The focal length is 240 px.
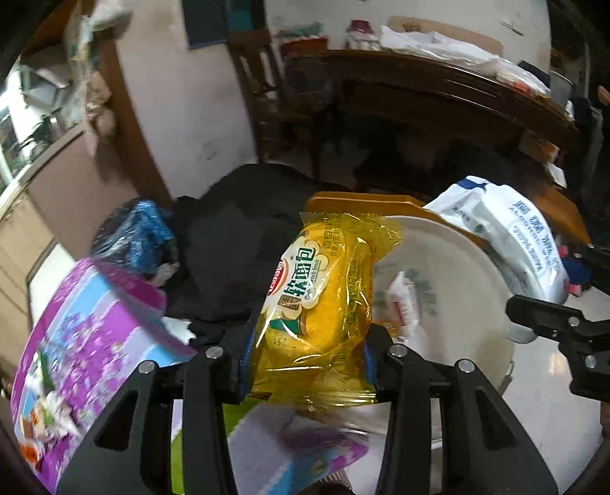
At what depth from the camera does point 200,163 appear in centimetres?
109.3

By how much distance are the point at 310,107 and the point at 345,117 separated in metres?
0.271

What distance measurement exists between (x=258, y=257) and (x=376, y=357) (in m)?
0.731

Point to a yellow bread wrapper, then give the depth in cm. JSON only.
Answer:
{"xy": [324, 305], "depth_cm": 9.6}

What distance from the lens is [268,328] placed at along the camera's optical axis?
0.304ft

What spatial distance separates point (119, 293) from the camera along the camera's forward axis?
11.77 inches

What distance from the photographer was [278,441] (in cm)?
16.5

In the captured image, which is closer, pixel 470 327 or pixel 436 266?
pixel 470 327

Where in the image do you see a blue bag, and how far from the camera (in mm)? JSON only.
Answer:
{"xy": [137, 232], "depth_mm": 739}

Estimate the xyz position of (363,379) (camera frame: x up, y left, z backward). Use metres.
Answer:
(-0.053, -0.023, -0.084)

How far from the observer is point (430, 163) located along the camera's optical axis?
0.933 meters

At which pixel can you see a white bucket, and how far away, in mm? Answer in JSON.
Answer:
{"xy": [458, 274], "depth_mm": 296}

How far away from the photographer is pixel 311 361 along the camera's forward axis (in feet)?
0.279

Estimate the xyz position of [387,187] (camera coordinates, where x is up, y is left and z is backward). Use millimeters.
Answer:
(298, -371, -1021)

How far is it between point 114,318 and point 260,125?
4.605ft

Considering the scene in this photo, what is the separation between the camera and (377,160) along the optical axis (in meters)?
1.133

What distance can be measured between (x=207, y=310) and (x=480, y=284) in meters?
0.819

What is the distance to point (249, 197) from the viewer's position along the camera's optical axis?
102.8 cm

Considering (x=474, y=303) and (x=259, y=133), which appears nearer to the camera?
(x=474, y=303)

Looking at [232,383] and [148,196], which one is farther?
[148,196]

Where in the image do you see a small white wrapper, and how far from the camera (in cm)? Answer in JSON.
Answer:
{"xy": [402, 305], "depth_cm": 35.9}
